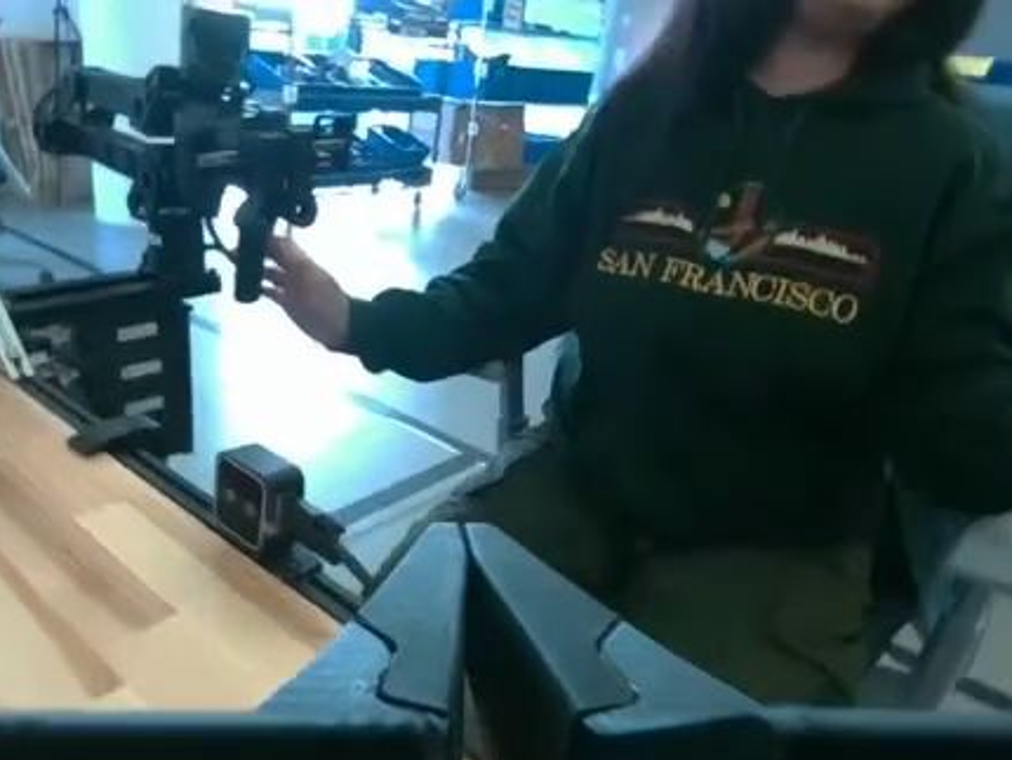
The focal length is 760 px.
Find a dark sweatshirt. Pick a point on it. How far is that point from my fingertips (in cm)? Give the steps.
Where the fingertips would meet: pixel (466, 565), depth ≈ 11.0 cm
Dark sweatshirt: pixel (784, 302), depth ≈ 65.2 cm
Forward = object depth − fingertip depth = 65.2 − 11.0 = 54.2 cm
Right of the fingertips ≈ 32.5 cm
Down from the fingertips ≈ -13.0 cm
Straight-line distance = √(forward² + right² + down²) = √(54.2² + 32.5² + (-13.0)²) = 64.5 cm
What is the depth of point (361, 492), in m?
2.171
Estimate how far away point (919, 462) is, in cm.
62.2
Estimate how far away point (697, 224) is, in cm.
69.8
